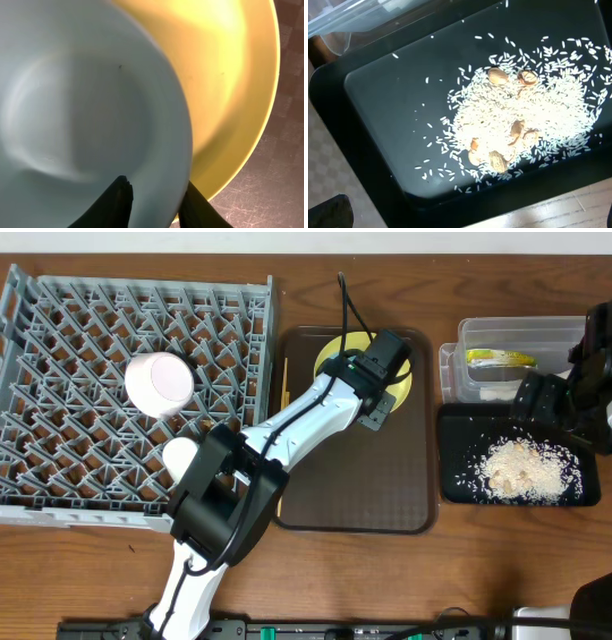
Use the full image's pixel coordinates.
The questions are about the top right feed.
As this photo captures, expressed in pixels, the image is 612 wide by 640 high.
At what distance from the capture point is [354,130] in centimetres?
26.1

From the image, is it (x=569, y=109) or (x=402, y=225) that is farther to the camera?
(x=402, y=225)

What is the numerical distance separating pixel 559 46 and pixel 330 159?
0.855 ft

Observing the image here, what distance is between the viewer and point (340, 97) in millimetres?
257

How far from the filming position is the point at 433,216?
0.280 m

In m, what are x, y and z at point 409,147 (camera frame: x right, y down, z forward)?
(-0.052, 0.035, 0.273)

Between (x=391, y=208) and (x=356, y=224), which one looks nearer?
(x=391, y=208)

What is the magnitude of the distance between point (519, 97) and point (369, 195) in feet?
0.555

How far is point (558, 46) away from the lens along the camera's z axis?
23.2 cm

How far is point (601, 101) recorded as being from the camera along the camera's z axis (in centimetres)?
24.0

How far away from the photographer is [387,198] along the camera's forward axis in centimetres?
26.7

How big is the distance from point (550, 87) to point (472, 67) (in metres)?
0.075

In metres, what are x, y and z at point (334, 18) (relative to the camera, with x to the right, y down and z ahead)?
(-0.070, -0.053, 0.152)

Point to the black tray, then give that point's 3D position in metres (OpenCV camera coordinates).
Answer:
[383, 133], at (-0.078, 0.020, 0.273)

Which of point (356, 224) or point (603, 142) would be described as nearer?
point (603, 142)

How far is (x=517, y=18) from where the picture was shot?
23.0cm

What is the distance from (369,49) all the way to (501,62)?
0.378ft

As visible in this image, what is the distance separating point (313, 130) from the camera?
11.01 inches
